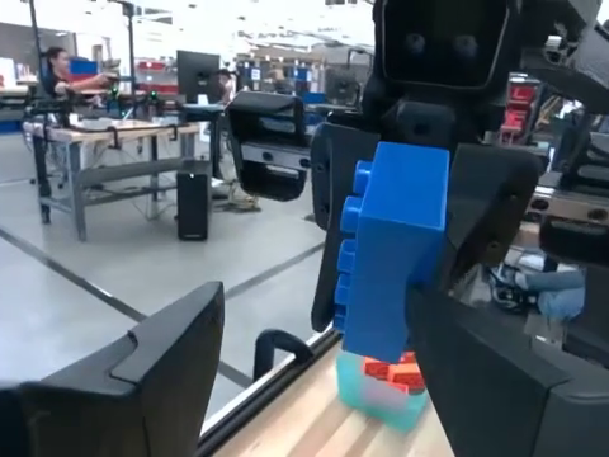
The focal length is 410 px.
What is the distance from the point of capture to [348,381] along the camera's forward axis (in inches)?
22.69

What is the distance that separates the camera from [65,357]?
1970mm

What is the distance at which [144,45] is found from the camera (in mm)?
4937

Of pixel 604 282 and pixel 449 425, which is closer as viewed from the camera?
pixel 449 425

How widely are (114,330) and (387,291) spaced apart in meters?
2.423

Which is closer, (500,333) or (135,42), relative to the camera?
(500,333)

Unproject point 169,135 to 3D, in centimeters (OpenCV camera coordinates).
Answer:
(-130.8, -89.9, 391.5)

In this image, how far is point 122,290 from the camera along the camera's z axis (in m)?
2.652

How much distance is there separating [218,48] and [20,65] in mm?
2408

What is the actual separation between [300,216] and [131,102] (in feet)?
6.904

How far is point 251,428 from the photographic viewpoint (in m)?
0.525

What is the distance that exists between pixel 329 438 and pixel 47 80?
455.4 cm

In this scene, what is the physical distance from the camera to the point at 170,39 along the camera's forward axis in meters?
4.962

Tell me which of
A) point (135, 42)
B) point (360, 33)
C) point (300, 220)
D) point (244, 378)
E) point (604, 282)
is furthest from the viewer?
point (360, 33)

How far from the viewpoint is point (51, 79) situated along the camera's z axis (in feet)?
12.798

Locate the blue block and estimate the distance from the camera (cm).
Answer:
(393, 254), 10.2 cm

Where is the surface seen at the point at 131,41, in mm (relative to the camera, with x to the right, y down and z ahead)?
(-2036, -2196, 4725)

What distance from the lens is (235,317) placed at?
8.015 feet
